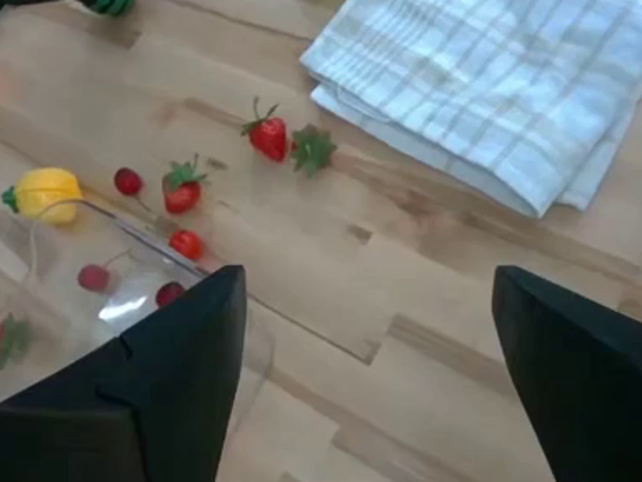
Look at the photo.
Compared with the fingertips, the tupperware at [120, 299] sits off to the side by 18.4cm to the left.
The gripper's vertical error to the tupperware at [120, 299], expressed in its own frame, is 17.8cm down.
